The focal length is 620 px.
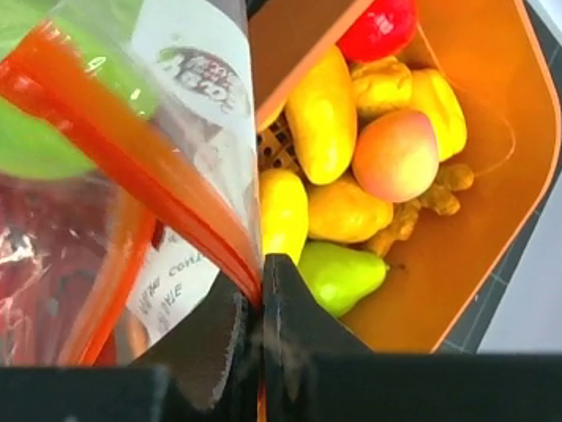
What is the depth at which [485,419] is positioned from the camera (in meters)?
0.033

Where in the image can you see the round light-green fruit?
[7, 48]

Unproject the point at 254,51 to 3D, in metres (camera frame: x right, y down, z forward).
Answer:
(-0.019, -0.116, 0.447)

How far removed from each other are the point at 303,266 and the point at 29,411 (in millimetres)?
523

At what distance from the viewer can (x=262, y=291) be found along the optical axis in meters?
0.125

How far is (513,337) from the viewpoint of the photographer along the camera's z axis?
915 mm

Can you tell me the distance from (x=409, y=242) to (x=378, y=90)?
0.154 meters

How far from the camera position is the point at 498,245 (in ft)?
1.818

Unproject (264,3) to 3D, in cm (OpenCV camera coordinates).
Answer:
(-1.5, -18.2, 53.9)

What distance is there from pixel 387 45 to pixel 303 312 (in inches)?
17.64

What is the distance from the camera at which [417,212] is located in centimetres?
60.5

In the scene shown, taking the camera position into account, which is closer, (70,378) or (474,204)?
(70,378)

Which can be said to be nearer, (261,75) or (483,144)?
(261,75)

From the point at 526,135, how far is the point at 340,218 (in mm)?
193

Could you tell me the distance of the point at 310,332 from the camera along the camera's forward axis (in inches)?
3.77

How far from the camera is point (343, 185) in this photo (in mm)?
555

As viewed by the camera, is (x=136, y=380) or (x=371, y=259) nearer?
(x=136, y=380)

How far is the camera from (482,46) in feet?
1.798
